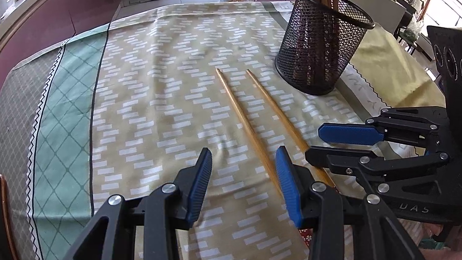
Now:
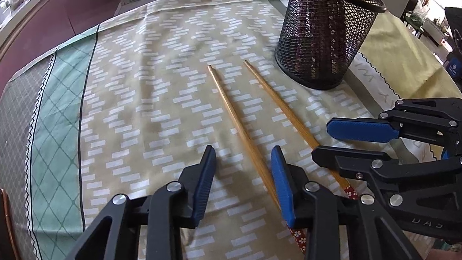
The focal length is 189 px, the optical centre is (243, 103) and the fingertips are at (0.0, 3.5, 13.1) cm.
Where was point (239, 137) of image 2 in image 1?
[244, 131]
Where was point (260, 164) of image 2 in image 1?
[264, 155]
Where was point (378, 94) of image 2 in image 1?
[366, 101]
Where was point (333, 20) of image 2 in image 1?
[328, 34]
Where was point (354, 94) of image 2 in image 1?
[344, 100]
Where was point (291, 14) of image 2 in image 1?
[291, 27]
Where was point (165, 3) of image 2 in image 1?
[174, 9]
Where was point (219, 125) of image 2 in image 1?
[227, 120]
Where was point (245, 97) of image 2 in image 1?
[250, 98]
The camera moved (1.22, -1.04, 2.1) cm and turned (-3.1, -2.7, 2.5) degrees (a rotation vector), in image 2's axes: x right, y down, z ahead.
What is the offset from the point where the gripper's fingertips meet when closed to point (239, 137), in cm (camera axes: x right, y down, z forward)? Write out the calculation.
Match in image 1: (244, 131)
Lens distortion: small
Without the rotation = (244, 131) rotated by (3.1, 2.7, -2.5) degrees = (254, 120)
Shift in y = 120 - 137 = -17 px
Pixels from centre = 120 - 103 = 17 px
Depth = (focal length · move down - pixels from centre · move ahead) / shift = (189 · (-1.04) - 17 · 2.1) / (-17) = (-196.56 - 35.7) / (-17) = -232.26 / (-17) = 13.7 cm
Right of the camera = (x - centre x) · depth / focal length = (239 - 243) · 13.7 / 189 = -0.3 cm
Down from the camera = (y - centre y) · depth / focal length = (137 - 103) · 13.7 / 189 = 2.5 cm
Offset = (right, down, depth) - fingertips = (-0.3, 2.5, 13.7) - (0.0, 3.5, 13.1) = (-0.3, -1.0, 0.6) cm
Would closing now pinch that exact spot? maybe
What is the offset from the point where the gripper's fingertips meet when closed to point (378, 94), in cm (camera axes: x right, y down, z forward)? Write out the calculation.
Match in image 1: (366, 101)
Lens distortion: too large to triangulate
Depth by eye ≈ 18.0 cm
Right of the camera ≈ 15.8 cm
Down from the camera ≈ -1.1 cm
Offset = (right, down, depth) - fingertips = (15.8, -1.1, 18.0) - (0.0, 3.5, 13.1) = (15.8, -4.6, 4.9) cm
Would closing now pinch that exact spot? no
